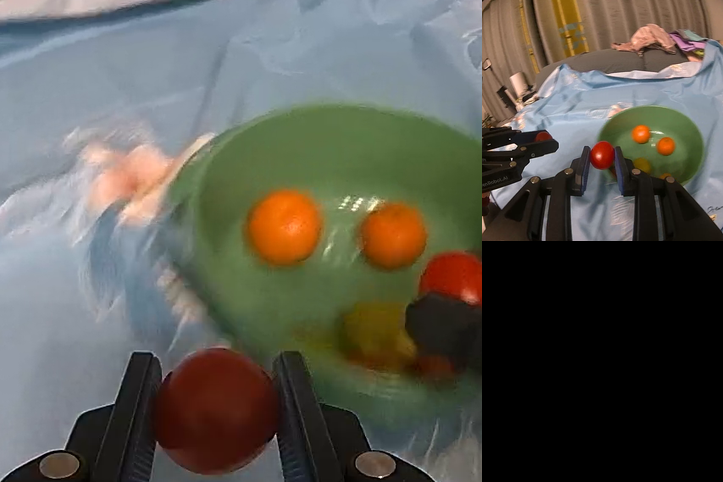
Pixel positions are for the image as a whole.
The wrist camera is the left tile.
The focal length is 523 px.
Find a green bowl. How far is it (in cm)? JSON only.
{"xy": [394, 135], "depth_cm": 32.7}
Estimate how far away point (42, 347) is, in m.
0.28
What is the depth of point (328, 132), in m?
0.33
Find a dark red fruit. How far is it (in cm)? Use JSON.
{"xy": [218, 408], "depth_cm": 10.1}
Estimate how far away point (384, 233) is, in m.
0.31
